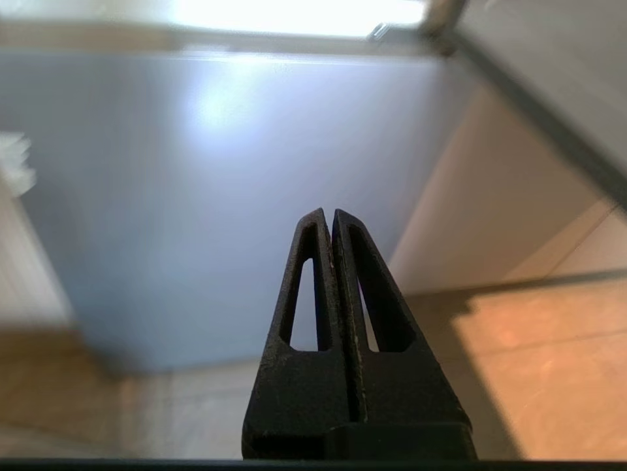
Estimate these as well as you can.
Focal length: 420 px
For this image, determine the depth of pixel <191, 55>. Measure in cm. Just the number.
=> 44.7
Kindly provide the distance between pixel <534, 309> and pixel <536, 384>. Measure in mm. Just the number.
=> 249
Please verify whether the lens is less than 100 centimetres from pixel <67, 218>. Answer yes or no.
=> Yes
